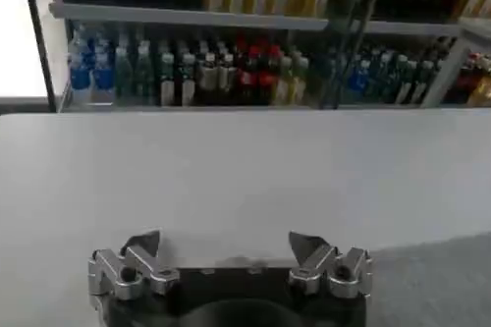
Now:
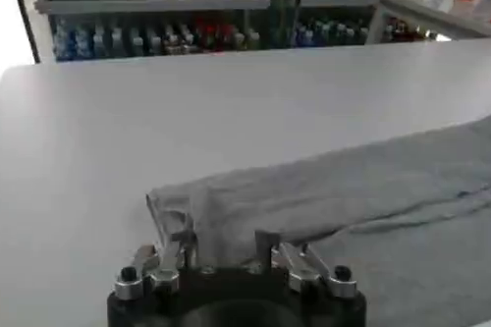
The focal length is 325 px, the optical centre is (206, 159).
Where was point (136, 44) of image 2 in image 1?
[166, 62]
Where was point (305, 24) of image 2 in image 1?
[361, 50]
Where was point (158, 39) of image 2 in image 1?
[191, 57]
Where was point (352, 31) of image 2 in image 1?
[414, 64]
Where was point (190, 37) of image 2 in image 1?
[229, 58]
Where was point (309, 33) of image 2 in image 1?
[366, 63]
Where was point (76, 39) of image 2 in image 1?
[95, 50]
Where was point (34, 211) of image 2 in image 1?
out of view
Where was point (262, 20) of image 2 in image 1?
[313, 43]
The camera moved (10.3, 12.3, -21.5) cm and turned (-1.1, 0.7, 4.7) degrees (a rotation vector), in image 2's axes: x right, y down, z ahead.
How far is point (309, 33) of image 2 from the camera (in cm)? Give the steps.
Match in image 1: (366, 63)
Lens distortion: small
Without the rotation = (366, 63) rotated by (1.1, -0.7, -4.7) degrees = (353, 44)
Shift in x = 353 − 309 = 44 px
Pixels from centre = 353 − 206 = 147 px
Depth = (focal length × move right − pixels from centre × move ahead) / shift = (325 × 10.3 − 147 × (-21.5)) / 44 = (3347.5 − (-3160.5)) / 44 = 6508 / 44 = 147.9 cm
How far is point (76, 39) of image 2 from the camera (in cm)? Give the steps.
Match in image 1: (95, 50)
Lens distortion: small
Without the rotation = (95, 50) rotated by (1.1, -0.7, -4.7) degrees = (81, 52)
Shift in y = 52 − 39 = 13 px
Pixels from centre = 52 − 159 = -107 px
Depth = (focal length × move down − pixels from centre × move ahead) / shift = (325 × 12.3 − (-107) × (-21.5)) / 13 = (3997.5 − 2300.5) / 13 = 1697 / 13 = 130.5 cm
